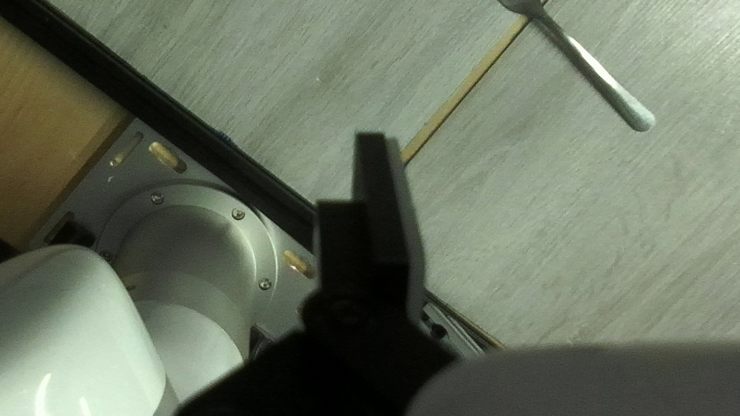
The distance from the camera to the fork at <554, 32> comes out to 529 mm.
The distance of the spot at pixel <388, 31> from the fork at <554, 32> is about 109 mm.
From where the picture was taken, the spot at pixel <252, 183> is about 541 mm away.
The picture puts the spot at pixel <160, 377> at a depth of 284 mm.
